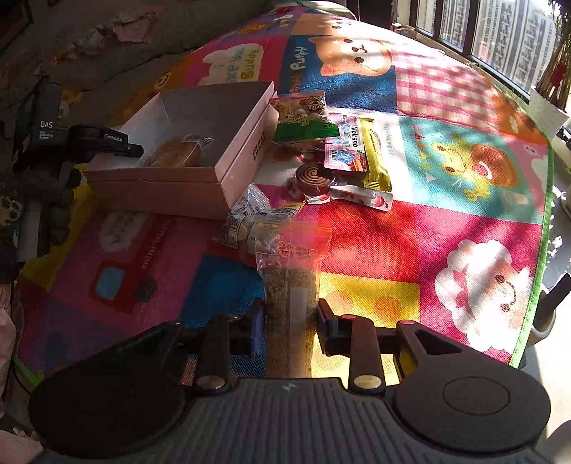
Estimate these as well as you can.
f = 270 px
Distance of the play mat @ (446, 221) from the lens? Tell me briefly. Around 9.8 in.
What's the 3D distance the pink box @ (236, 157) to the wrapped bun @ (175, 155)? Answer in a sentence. I'd say 3.7 in.
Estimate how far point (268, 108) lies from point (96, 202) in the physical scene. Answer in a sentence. I get 10.8 in.
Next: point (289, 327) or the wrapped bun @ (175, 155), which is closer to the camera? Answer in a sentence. I'd say point (289, 327).
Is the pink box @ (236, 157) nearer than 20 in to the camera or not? Yep
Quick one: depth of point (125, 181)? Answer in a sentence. I'd say 9.7 in.
